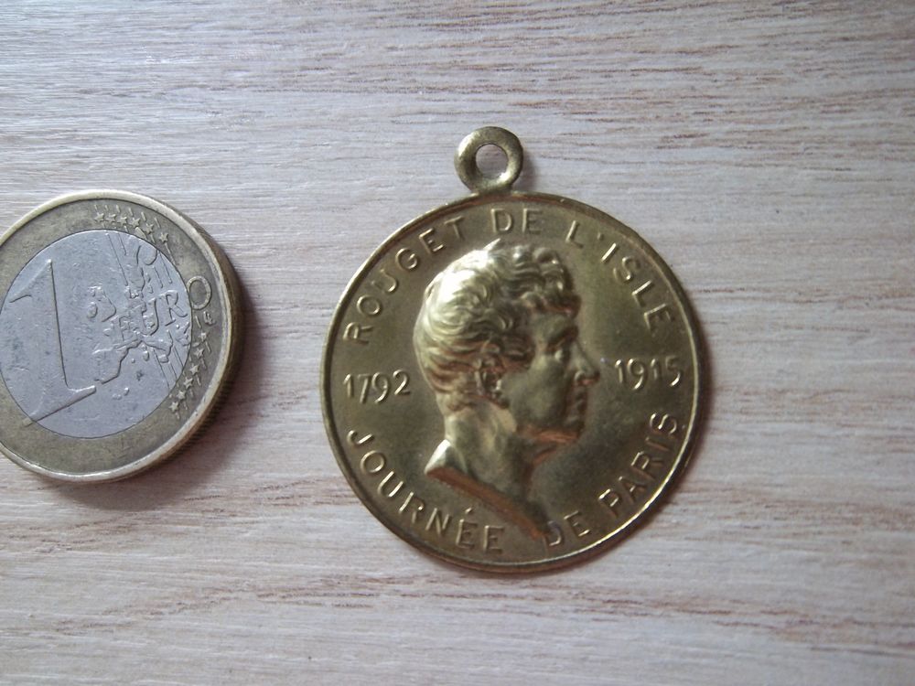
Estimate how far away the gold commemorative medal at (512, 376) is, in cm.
5.5
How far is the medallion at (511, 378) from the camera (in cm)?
5.5
